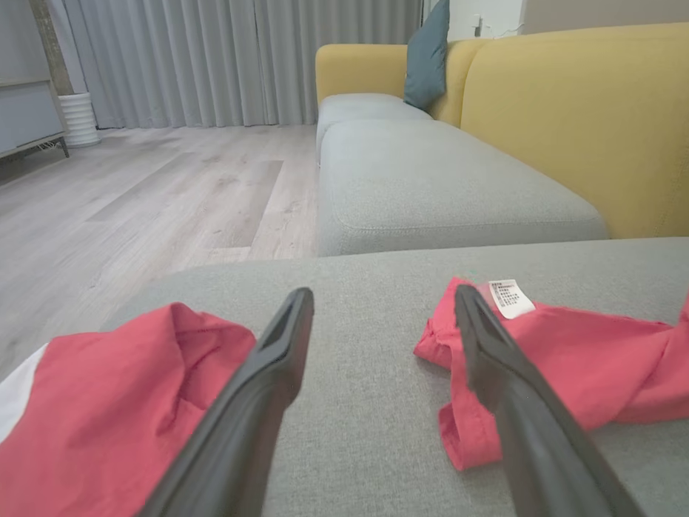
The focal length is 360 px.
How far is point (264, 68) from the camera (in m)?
3.27
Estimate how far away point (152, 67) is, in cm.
314.7
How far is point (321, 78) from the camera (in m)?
2.63
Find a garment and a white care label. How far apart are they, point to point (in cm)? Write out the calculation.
Garment: pixel (83, 423), depth ≈ 19.5 cm
White care label: pixel (511, 301), depth ≈ 27.2 cm
Difference across the image ≈ 27.2 cm
Depth difference = 27.2 - 19.5 = 7.7 cm
Distance = sqrt(difference across the image^2 + depth difference^2) = sqrt(27.2^2 + 7.7^2) = 28.3 cm
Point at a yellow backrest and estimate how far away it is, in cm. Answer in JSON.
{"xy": [666, 115], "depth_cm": 61.2}
